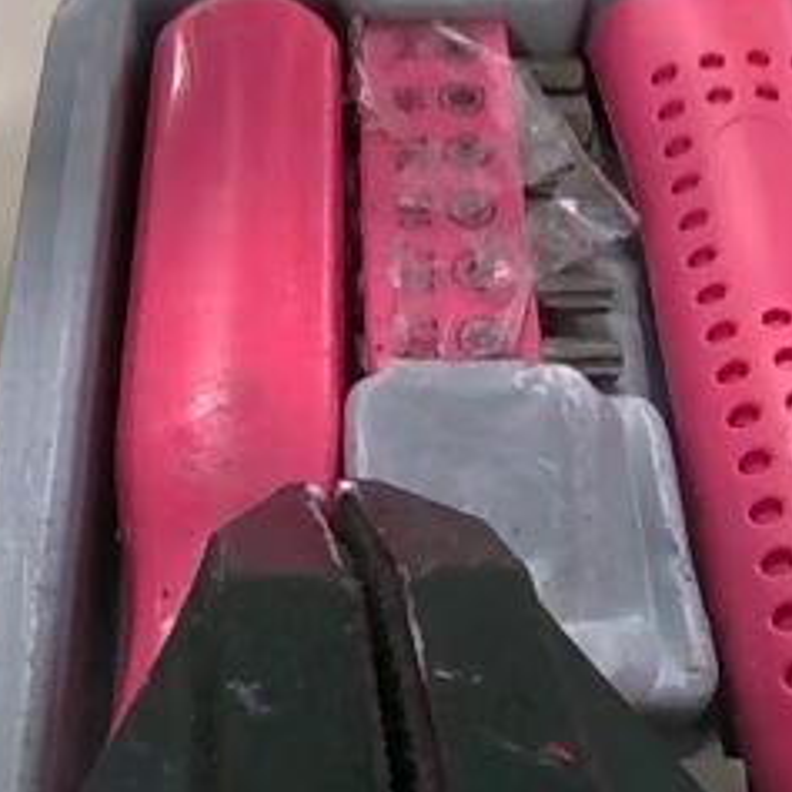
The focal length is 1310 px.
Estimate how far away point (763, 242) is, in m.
0.118
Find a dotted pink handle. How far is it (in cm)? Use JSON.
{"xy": [783, 489], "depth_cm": 10.6}
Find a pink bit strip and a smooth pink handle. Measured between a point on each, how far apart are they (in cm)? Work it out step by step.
Pink bit strip: at (456, 255), depth ≈ 12.3 cm
Smooth pink handle: at (225, 352), depth ≈ 12.0 cm
Offset in the image plane ≈ 2.4 cm
Depth offset = 12.3 - 12.0 = 0.3 cm
Total distance = √(offset in the image plane² + depth offset²) = √(2.4² + 0.3²) = 2.4 cm
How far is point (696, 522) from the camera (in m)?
0.113
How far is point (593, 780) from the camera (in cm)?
6.3
